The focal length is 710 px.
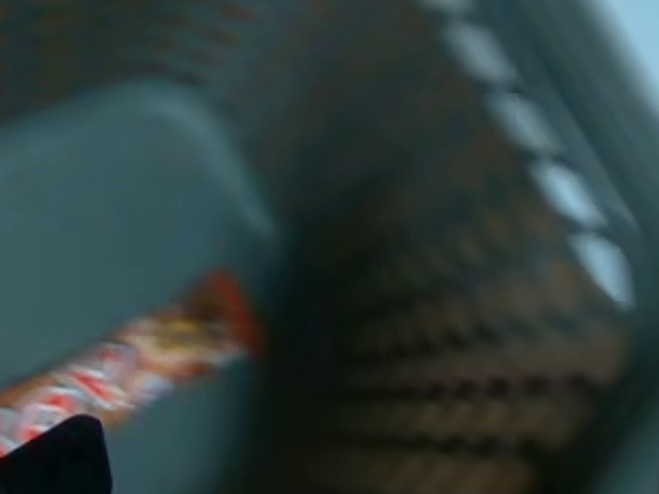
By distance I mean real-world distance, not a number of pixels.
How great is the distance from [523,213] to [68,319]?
0.24 metres

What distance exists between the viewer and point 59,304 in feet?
1.28

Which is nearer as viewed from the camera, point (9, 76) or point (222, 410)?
point (9, 76)

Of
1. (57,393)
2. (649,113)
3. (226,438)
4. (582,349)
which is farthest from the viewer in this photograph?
(226,438)

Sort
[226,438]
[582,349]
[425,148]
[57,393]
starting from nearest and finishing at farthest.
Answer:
[582,349] → [425,148] → [57,393] → [226,438]

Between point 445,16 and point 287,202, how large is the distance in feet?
0.58

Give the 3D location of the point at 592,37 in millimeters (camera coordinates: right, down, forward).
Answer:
(102, -81, 261)

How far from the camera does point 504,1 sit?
271 mm

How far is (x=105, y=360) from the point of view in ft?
1.27

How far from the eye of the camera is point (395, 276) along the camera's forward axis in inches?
15.62

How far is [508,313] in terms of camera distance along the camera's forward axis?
0.34m

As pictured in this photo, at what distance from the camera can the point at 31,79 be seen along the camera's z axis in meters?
0.36

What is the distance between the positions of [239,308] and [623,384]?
0.24 meters

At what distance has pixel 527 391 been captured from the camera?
30.2 cm

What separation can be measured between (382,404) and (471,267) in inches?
3.66

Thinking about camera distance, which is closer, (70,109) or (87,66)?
(87,66)

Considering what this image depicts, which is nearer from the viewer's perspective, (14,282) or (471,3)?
(471,3)

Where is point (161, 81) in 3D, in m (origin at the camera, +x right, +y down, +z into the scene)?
(-0.101, -0.102, 0.433)

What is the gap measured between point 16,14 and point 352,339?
0.25 m

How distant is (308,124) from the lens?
390mm

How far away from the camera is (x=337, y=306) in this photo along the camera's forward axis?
0.45m

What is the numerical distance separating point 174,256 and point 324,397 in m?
0.12

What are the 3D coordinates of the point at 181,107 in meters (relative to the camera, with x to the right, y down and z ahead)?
(-0.092, -0.088, 0.445)
